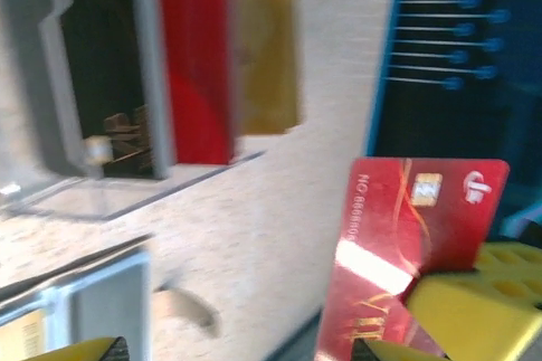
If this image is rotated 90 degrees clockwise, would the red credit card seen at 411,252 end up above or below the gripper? Below
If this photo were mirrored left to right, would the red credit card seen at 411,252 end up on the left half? Yes
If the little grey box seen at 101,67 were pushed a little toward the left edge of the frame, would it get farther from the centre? Yes
